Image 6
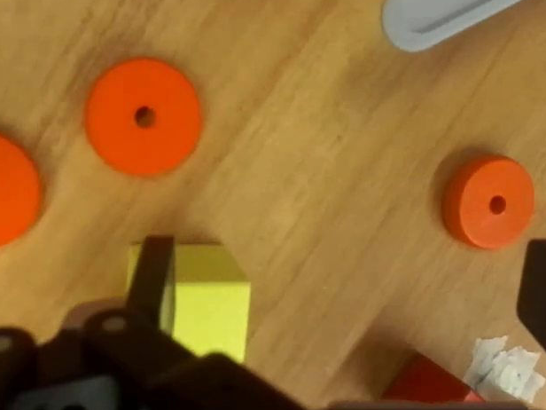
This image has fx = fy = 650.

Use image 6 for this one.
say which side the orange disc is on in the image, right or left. left
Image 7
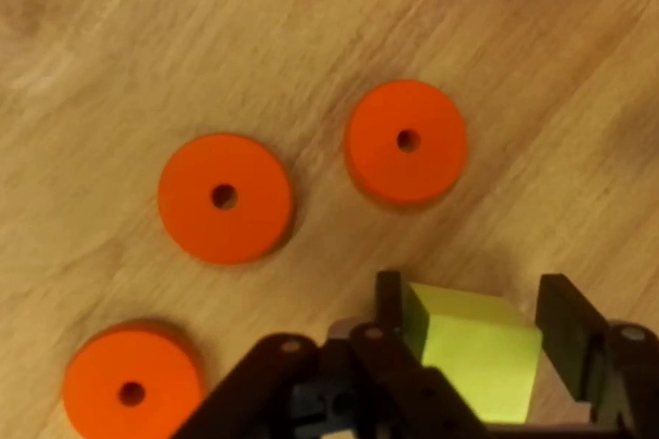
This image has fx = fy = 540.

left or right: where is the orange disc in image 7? left
